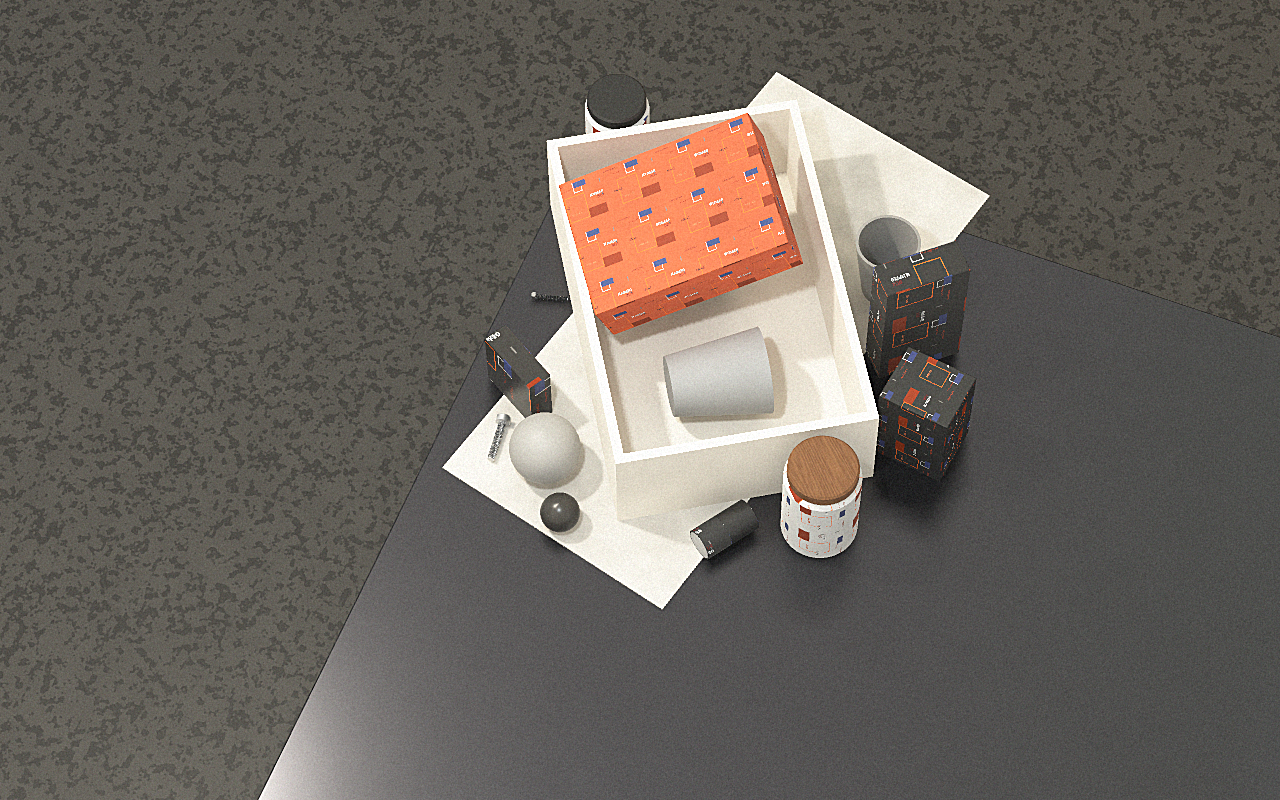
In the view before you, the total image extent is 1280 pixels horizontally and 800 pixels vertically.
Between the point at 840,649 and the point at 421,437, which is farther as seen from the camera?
the point at 421,437

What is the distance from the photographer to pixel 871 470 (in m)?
3.384

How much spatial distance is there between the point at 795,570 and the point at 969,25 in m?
1.424

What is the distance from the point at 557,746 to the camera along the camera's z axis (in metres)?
3.258

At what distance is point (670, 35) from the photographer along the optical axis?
14.980ft

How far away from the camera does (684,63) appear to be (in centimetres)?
454.3

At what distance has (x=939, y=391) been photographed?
10.879 feet

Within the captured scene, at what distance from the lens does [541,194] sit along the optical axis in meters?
4.444

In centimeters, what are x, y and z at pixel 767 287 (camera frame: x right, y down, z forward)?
(13.2, -11.6, 350.2)

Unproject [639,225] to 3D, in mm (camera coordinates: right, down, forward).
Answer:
(-1, -173, 3368)

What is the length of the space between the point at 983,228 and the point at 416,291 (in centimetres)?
74.0

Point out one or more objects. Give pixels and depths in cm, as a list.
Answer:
- ball [544,448]: 333.9 cm
- box [680,224]: 335.5 cm

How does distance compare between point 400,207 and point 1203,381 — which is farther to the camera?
point 400,207

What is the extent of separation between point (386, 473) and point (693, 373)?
37.84 inches

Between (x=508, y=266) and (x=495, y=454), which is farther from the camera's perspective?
(x=508, y=266)

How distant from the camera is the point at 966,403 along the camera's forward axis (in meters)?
3.335

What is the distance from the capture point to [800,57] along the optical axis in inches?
178.98

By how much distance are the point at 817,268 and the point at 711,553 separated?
0.334m
